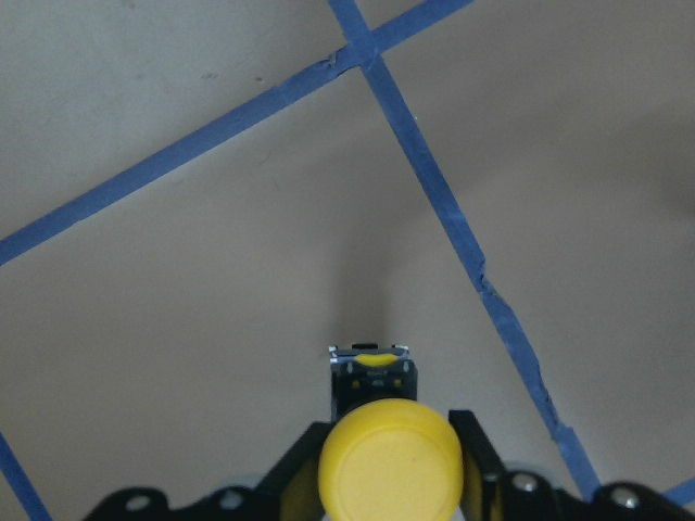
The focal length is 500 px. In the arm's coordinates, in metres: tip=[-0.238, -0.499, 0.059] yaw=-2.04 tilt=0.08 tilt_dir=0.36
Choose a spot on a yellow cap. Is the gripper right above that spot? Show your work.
Yellow cap: at (392, 461)
Going straight down, the gripper lands at: (387, 445)
Offset right in the image ≈ 0.001 m
Offset up in the image ≈ 0.009 m, ignoring height (the point only appears below the landing spot because of the viewpoint)
Image right, in the arm's axes = (cos(yaw), sin(yaw)) = (cos(-2.04), sin(-2.04)) = (-0.452, -0.892)
Image up, in the arm's axes = (-sin(yaw), cos(yaw)) = (0.892, -0.452)
Move = offset right × image right + offset up × image up = 0.001 × (-0.452, -0.892) + 0.009 × (0.892, -0.452) = (0.008, -0.005) m
Target = tip + move = (-0.238, -0.499) + (0.008, -0.005) = (-0.230, -0.504) m
Length of the move = √(0.008² + (-0.005)²) = 0.009 m
Lined up (within 0.02 m)? 0.009 < 0.02, so yes
